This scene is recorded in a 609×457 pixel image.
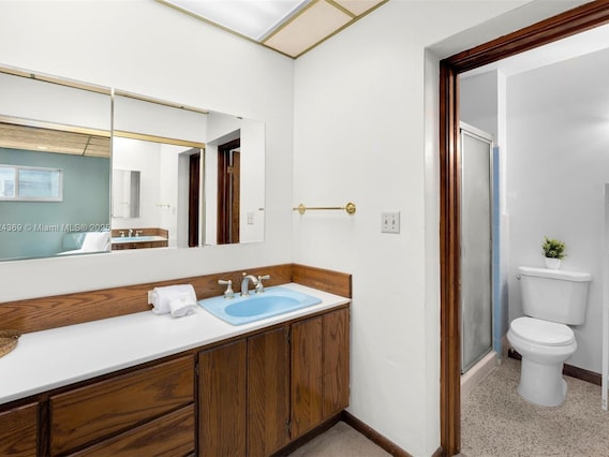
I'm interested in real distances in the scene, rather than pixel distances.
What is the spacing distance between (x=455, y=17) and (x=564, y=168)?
1758 mm

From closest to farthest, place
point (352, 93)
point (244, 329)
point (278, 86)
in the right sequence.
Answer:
point (244, 329), point (352, 93), point (278, 86)

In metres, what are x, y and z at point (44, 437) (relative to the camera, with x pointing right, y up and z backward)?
(-0.78, -0.63, -0.97)

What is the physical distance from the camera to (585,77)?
2.23 meters

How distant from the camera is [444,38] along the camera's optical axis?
1.40 meters

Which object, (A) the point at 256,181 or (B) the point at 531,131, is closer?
(A) the point at 256,181

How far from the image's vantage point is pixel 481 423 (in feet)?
6.06

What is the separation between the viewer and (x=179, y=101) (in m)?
1.76

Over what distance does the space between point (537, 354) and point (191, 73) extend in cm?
277

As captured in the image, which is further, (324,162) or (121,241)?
(324,162)

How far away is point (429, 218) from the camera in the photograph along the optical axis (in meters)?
1.52

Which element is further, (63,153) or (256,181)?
(256,181)

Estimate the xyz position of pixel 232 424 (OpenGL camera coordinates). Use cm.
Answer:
(-31, -84, -134)

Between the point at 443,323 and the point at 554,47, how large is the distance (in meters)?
2.14

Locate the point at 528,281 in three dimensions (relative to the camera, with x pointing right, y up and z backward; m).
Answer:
(1.81, -0.43, -2.43)

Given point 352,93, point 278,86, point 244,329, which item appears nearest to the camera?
point 244,329

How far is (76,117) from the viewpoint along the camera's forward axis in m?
1.49

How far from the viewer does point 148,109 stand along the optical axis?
65.9 inches

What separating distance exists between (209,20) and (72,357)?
1.82 metres

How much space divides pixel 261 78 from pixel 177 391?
185 cm

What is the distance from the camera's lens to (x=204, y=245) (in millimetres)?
1878

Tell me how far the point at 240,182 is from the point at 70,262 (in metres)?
0.99

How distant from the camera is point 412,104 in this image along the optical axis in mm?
1531
